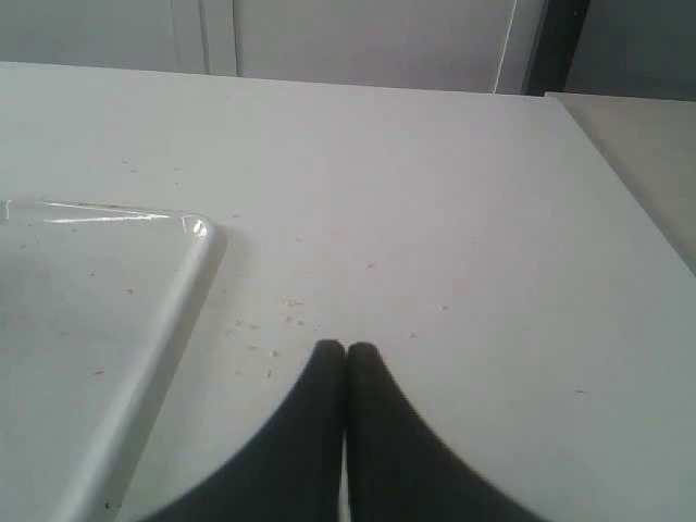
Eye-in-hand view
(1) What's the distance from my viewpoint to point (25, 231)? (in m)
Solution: around 0.385 m
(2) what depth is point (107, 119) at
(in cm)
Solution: around 52.6 cm
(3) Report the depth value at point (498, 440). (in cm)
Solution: around 27.2 cm
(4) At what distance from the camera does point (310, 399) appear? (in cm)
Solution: around 8.9 cm
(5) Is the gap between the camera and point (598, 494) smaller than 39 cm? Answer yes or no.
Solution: yes
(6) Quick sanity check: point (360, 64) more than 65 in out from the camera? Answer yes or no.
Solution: no
